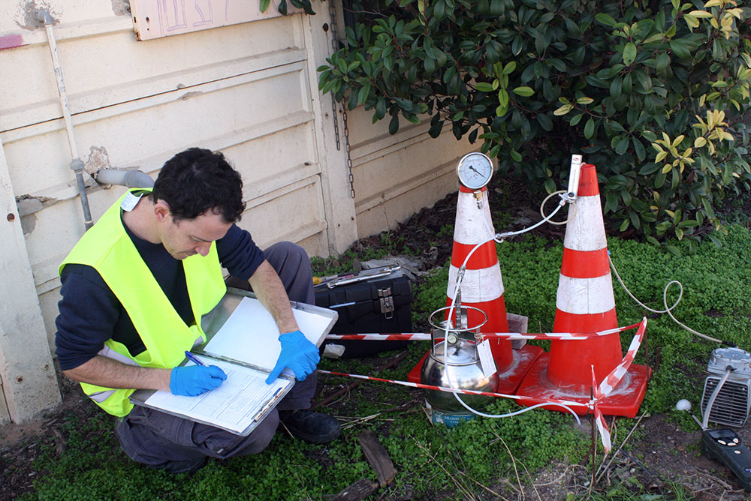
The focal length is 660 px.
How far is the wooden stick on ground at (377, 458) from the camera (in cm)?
304.1
